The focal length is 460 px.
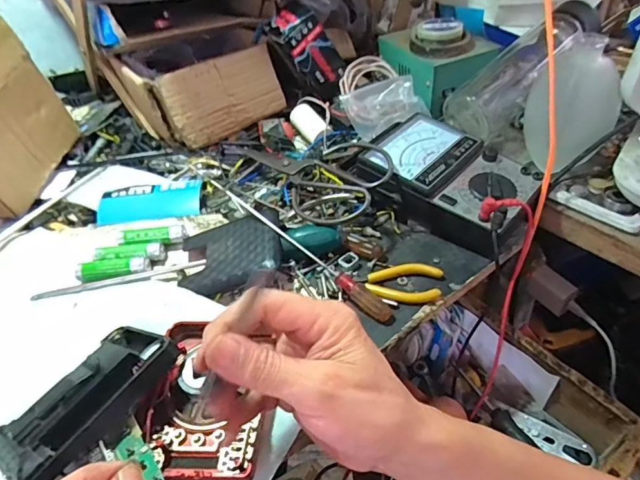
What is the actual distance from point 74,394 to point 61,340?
109mm

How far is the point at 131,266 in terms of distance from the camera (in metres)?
0.452

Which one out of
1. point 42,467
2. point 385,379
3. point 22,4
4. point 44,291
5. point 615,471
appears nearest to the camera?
point 385,379

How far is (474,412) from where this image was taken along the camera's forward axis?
47.9cm

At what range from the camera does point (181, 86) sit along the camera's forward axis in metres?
0.540

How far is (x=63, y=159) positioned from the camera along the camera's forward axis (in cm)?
58.1

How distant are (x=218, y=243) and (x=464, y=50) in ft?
1.213

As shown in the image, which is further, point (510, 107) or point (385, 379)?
point (510, 107)

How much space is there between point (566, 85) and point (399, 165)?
0.595ft

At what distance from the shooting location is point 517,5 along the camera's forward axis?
60.9 cm

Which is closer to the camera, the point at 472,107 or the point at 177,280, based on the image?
the point at 177,280

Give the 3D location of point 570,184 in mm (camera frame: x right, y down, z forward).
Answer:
(261, -57, 460)

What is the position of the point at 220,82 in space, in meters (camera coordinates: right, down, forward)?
(-0.113, -0.183, 0.558)

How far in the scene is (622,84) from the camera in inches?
16.95

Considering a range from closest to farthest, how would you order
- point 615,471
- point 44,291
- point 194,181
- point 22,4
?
point 615,471, point 44,291, point 194,181, point 22,4

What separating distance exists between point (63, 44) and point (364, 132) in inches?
19.36

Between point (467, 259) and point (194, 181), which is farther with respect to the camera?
point (194, 181)

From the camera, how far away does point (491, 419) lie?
1.531 ft

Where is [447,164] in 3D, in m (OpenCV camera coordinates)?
(0.128, -0.075, 0.449)

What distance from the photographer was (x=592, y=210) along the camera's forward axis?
0.432m

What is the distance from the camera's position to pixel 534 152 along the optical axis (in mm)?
499

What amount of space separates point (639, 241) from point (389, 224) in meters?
0.236

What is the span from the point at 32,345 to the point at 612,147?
61.2 centimetres
